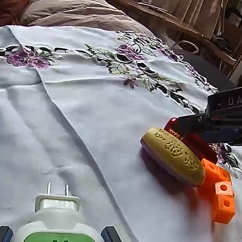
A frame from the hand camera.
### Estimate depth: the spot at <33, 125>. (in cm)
18.1 cm

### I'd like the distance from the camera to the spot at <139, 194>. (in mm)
173 mm

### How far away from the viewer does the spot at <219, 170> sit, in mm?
217 mm

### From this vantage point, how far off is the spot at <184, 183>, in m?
0.197 m

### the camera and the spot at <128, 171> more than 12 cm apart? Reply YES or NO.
YES

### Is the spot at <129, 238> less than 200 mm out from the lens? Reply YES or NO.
YES

